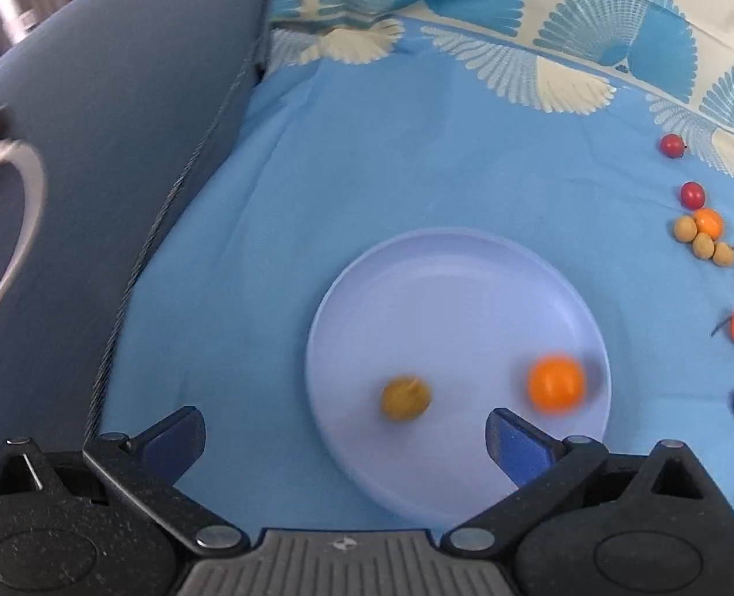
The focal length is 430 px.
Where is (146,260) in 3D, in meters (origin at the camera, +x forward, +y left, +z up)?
(0.260, 0.146, 0.026)

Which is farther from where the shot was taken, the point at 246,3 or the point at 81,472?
the point at 246,3

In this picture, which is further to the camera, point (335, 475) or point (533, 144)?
point (533, 144)

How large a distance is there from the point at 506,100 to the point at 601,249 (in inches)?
7.85

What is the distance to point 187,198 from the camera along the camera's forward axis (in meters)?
0.300

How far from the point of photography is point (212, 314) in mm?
267

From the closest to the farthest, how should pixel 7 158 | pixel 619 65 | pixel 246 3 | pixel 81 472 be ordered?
pixel 81 472 → pixel 7 158 → pixel 246 3 → pixel 619 65

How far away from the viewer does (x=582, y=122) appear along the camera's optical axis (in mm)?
415

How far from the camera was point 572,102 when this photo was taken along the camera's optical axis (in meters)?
0.432

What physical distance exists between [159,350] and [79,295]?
0.061 metres

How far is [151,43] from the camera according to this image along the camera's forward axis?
250 mm

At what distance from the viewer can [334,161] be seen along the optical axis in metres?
0.351

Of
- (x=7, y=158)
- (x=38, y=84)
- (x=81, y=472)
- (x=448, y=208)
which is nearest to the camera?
(x=81, y=472)

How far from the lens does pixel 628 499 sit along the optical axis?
0.201 feet

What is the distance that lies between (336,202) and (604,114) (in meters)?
0.359

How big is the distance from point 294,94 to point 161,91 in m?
0.162

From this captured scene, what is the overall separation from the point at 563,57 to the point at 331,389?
0.517 meters

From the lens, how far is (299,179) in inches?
13.18

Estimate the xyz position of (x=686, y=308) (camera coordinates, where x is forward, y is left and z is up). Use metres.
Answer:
(0.302, -0.281, -0.007)

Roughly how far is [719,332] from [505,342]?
0.228 m

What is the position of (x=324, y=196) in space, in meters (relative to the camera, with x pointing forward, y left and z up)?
(0.330, 0.033, 0.079)

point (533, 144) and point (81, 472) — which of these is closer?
point (81, 472)

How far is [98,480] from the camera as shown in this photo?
0.072 m
